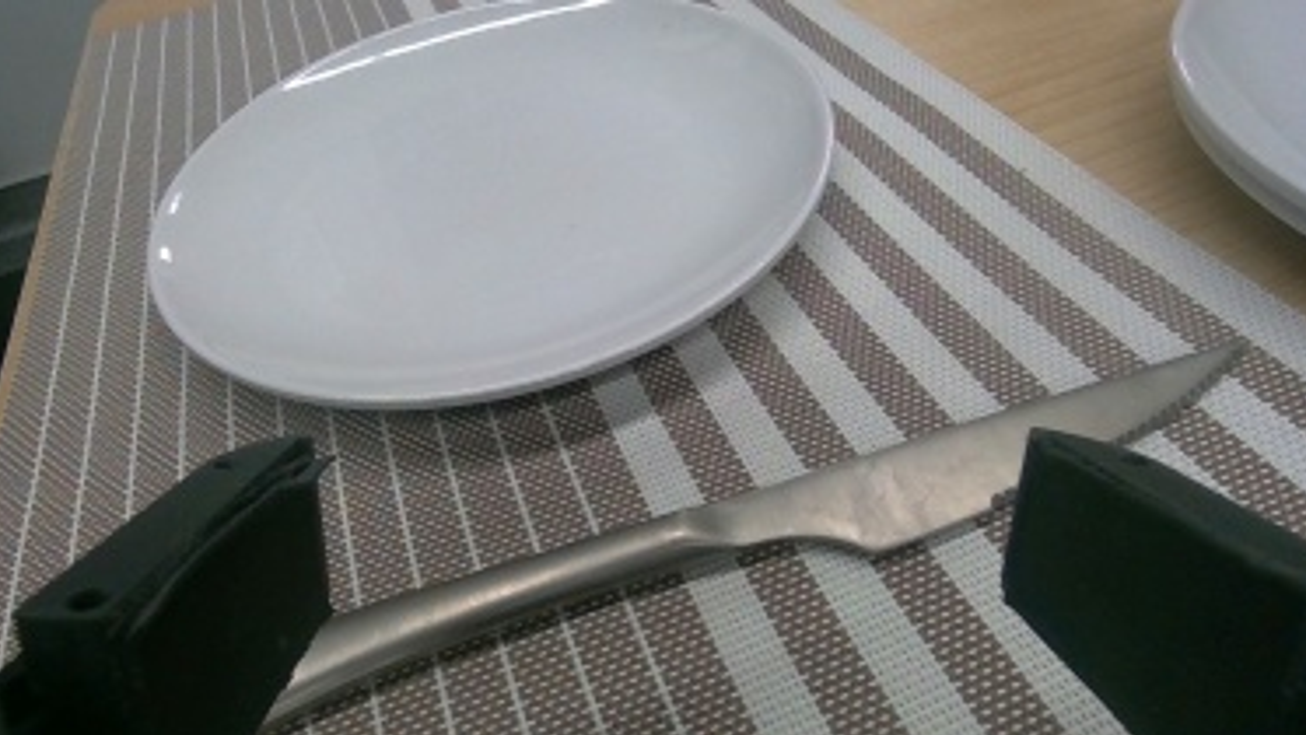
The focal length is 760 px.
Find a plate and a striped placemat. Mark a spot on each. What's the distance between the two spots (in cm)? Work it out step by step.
Plate: pixel (505, 194), depth ≈ 23.2 cm
Striped placemat: pixel (810, 691), depth ≈ 13.2 cm
Gap across the image ≈ 13.2 cm
Depth gap = 23.2 - 13.2 = 10.0 cm
Total distance = sqrt(gap across the image^2 + depth gap^2) = sqrt(13.2^2 + 10.0^2) = 16.6 cm
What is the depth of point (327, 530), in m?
0.17
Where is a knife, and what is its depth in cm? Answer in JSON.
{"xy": [880, 498], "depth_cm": 15.2}
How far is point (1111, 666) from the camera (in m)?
0.08
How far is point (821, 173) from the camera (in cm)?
19.2
